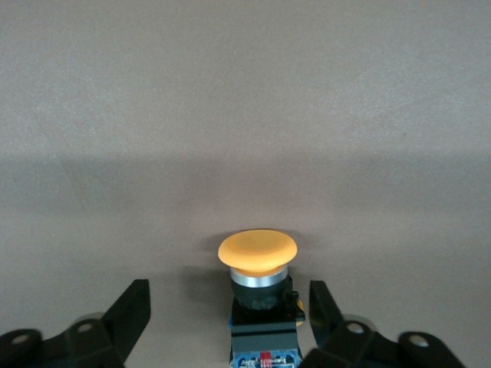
up/down in my cam frame to face the button seen at (259, 287)
Answer:
up
Is the button seen at (259, 287) right of the gripper or left of it?
Answer:
right
